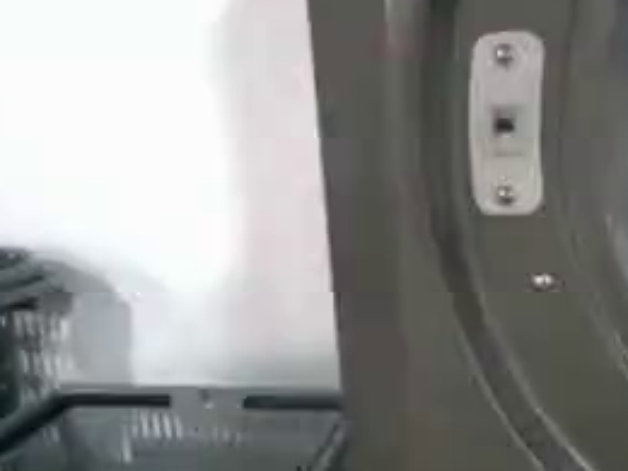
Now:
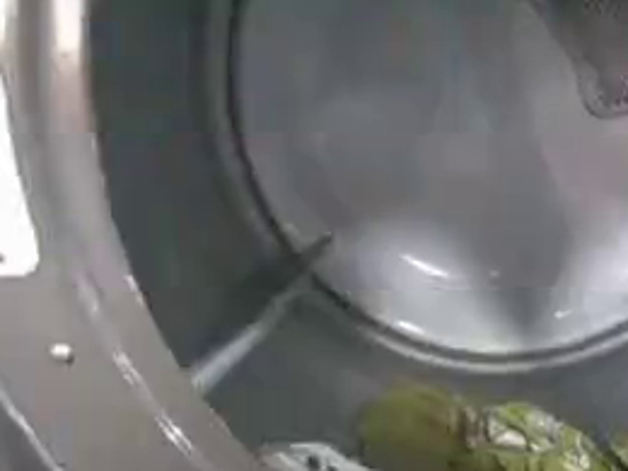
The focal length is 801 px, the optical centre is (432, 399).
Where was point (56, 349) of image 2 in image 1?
[539, 278]
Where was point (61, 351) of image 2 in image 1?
[543, 280]
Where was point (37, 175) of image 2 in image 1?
[554, 131]
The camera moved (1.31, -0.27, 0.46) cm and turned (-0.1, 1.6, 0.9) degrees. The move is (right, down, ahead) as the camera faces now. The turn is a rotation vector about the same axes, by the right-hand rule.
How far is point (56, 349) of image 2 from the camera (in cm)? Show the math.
In image 1: (539, 278)
Lens distortion: small
With the camera's turn undone = (539, 278) rotated by (0.1, -1.6, -0.9) degrees = (514, 275)
Shift in x = 514 - 56 = 458 px
Pixels from centre = 514 - 432 = 82 px
Depth = (focal length · move right - pixels from centre · move ahead) / shift = (801 · 1.31 - 82 · 0.46) / 458 = (1049.31 - 37.72) / 458 = 1011.59 / 458 = 2.2 cm
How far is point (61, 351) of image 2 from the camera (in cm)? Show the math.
In image 1: (543, 280)
Lens distortion: small
With the camera's turn undone = (543, 280) rotated by (0.1, -1.6, -0.9) degrees = (518, 277)
Shift in x = 518 - 61 = 457 px
Pixels from centre = 518 - 432 = 86 px
Depth = (focal length · move right - pixels from centre · move ahead) / shift = (801 · 1.31 - 86 · 0.46) / 457 = (1049.31 - 39.56) / 457 = 1009.75 / 457 = 2.2 cm
